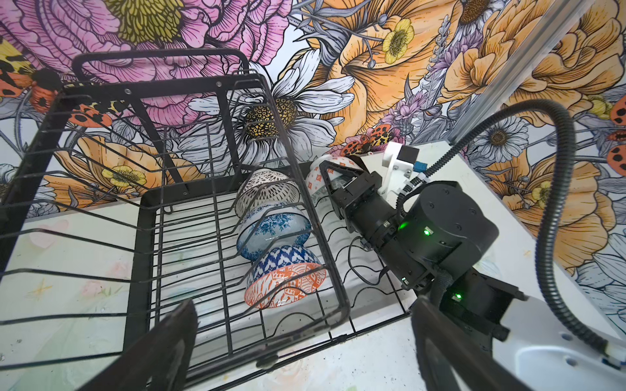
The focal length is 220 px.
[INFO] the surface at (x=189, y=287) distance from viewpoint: 35.4 cm
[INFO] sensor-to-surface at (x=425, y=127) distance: 60.3 cm
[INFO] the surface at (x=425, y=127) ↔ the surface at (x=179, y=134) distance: 59.5 cm
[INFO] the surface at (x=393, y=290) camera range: 36.8 cm
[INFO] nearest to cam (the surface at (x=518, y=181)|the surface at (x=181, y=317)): the surface at (x=181, y=317)
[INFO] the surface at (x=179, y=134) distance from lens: 37.9 cm
